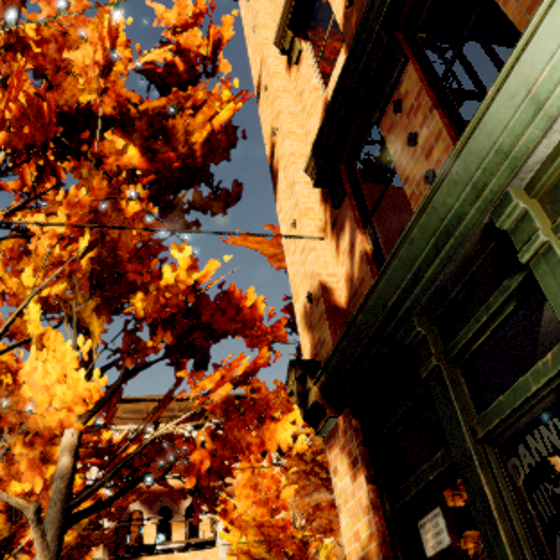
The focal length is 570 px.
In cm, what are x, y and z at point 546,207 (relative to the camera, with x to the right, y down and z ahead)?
(165, -47, 347)

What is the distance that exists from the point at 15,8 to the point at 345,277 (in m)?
4.83

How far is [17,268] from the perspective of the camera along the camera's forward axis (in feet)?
22.1

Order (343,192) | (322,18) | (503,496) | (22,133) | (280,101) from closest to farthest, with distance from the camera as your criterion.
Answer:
(503,496), (343,192), (22,133), (322,18), (280,101)

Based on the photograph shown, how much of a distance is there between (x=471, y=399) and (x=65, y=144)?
7.66m

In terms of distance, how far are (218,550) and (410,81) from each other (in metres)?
20.6

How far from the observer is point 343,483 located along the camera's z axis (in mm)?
6098

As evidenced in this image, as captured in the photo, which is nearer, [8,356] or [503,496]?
[503,496]

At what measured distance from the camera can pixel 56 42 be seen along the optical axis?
824 centimetres

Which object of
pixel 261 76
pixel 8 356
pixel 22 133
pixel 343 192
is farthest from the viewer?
pixel 8 356

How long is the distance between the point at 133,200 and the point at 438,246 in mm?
3488

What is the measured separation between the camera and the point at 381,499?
217 inches

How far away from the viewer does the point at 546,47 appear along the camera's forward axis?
2986mm

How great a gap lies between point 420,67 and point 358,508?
4146mm

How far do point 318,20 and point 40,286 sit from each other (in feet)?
17.0

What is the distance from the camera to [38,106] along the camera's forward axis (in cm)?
716

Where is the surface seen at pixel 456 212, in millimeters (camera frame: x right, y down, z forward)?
(1238, -494, 3959)

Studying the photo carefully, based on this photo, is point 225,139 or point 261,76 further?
point 261,76

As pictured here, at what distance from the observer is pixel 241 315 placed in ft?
23.6

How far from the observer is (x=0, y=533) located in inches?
246

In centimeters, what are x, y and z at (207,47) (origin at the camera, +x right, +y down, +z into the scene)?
(-128, -411, 958)

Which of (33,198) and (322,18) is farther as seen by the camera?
(322,18)

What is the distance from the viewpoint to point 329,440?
649cm
